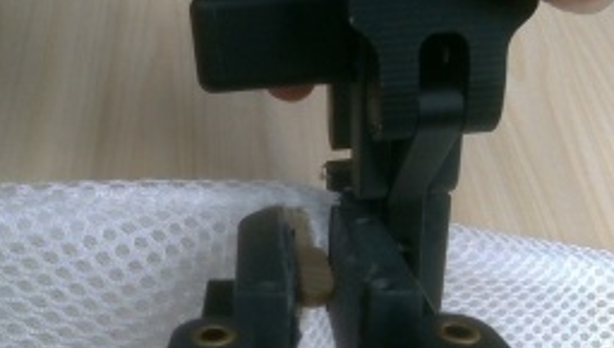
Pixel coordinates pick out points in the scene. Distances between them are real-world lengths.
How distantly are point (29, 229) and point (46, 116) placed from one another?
4.7 cm

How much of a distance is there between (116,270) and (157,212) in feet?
0.061

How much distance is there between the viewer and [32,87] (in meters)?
0.163

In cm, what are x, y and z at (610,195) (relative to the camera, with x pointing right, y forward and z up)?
(12.4, 22.6, -0.9)

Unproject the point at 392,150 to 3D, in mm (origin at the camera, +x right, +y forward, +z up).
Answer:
(19, 120, 5)

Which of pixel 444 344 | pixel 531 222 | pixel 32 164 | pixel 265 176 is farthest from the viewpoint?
pixel 531 222

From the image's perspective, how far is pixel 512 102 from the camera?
23.5cm

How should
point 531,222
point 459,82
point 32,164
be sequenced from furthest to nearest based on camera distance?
point 531,222
point 32,164
point 459,82

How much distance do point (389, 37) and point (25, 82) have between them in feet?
0.398

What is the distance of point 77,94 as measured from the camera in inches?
6.59

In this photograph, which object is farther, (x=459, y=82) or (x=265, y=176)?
(x=265, y=176)

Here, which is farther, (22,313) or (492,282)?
(492,282)

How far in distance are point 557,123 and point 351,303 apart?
19.5 cm

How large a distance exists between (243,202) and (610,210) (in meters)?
0.161

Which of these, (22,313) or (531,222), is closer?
(22,313)

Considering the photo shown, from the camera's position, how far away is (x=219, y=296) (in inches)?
3.08

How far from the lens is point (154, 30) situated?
0.191m

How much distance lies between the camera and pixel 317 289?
0.294 ft

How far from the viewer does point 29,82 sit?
16.4 centimetres

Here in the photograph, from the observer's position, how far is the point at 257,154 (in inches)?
6.99

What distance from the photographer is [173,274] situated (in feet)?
0.447

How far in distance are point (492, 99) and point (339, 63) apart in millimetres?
34

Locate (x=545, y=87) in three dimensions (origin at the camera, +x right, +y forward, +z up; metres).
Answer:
(0.107, 0.250, 0.038)
